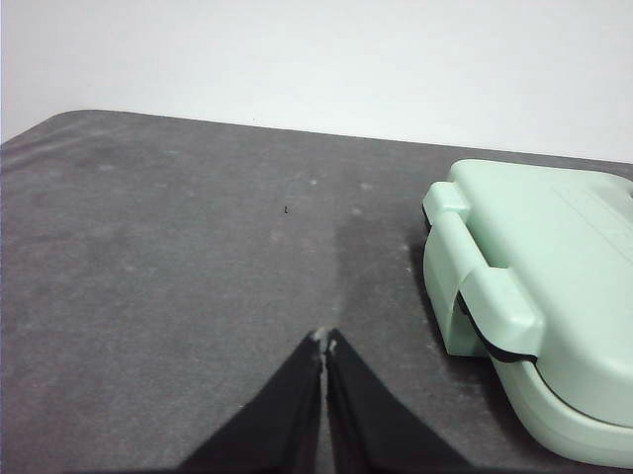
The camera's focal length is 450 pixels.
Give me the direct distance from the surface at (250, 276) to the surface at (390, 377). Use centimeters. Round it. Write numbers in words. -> fourteen centimetres
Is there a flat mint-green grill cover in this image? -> yep
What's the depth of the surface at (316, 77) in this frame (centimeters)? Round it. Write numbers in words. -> sixty-six centimetres
